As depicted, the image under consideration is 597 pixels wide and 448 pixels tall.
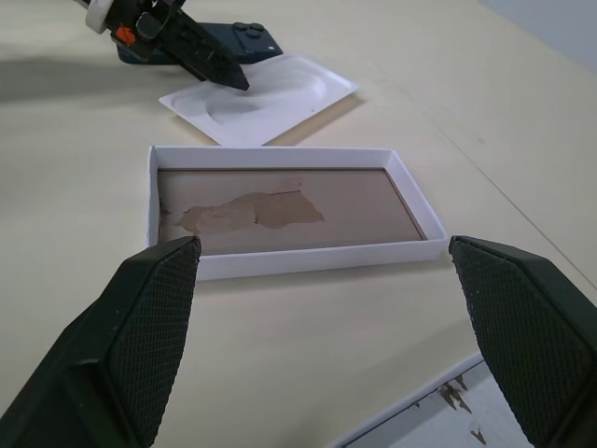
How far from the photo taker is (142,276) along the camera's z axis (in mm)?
71

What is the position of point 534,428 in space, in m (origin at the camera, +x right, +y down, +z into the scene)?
(0.045, 0.038, 0.068)

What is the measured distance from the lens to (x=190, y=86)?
1.064 feet

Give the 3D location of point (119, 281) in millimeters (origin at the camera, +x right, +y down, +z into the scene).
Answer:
(-34, 11, 71)

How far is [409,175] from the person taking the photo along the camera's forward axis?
0.883 ft

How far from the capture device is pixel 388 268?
222 millimetres

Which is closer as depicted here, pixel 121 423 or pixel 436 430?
pixel 121 423

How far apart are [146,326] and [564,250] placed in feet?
0.940

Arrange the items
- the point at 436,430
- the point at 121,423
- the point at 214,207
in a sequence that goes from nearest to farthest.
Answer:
the point at 121,423 < the point at 436,430 < the point at 214,207

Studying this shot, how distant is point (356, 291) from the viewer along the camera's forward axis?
206 millimetres

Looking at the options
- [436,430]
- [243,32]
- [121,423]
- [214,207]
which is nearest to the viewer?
[121,423]

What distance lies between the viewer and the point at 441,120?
0.348 metres

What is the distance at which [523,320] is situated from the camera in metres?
0.071

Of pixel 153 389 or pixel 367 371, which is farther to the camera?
pixel 367 371

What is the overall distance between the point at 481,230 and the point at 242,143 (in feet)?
0.609

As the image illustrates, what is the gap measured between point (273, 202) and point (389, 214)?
0.080 m

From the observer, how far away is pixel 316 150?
0.269 metres

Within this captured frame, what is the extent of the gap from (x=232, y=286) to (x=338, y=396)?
7.6 centimetres

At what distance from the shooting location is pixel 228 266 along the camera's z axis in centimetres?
19.6

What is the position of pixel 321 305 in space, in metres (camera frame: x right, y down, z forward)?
(0.015, 0.044, 0.197)

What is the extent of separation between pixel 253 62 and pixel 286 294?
0.272 meters

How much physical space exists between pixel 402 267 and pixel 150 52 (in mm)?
248

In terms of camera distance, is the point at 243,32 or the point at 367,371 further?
the point at 243,32
